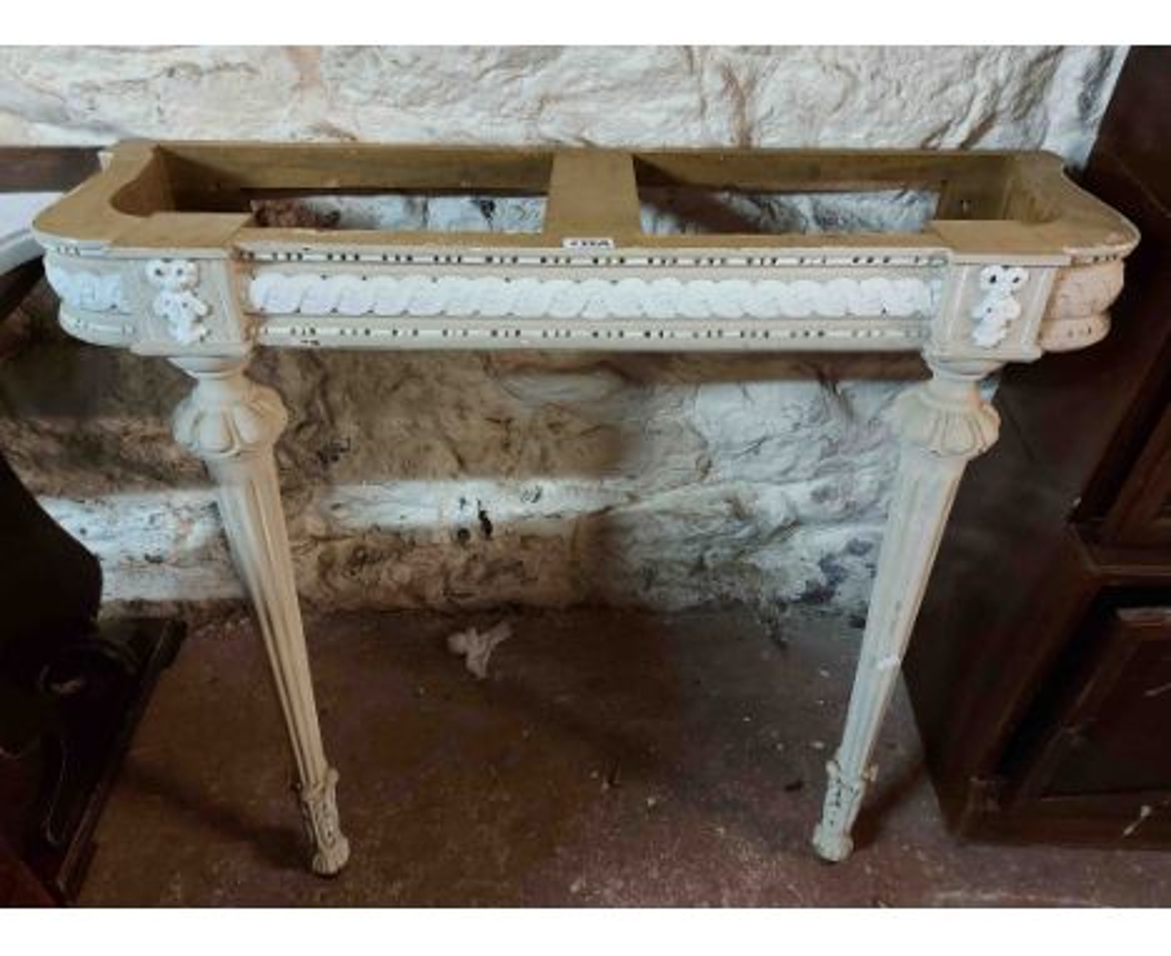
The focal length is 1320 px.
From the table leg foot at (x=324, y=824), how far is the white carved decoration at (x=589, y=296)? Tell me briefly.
Just about 2.9 ft.
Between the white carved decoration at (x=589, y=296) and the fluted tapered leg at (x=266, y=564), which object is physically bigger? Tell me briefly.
The white carved decoration is the bigger object.
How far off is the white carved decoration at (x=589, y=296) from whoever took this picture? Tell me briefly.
The white carved decoration at (x=589, y=296) sits about 4.4 ft away.
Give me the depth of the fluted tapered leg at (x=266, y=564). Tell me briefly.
Its depth is about 5.1 ft.
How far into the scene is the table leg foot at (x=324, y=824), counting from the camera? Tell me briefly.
It's about 5.9 ft away.
